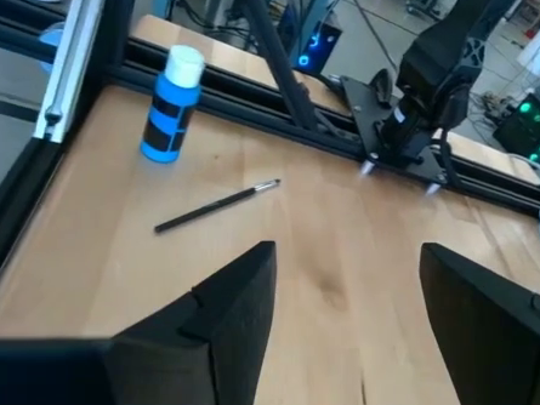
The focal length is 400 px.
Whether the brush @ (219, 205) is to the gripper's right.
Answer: No
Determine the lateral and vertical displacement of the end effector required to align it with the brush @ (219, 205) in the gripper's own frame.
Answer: 0.09 meters left, then 0.07 meters down
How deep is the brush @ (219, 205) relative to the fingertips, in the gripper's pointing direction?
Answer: 0.22 meters
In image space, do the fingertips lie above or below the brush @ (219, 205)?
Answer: Below
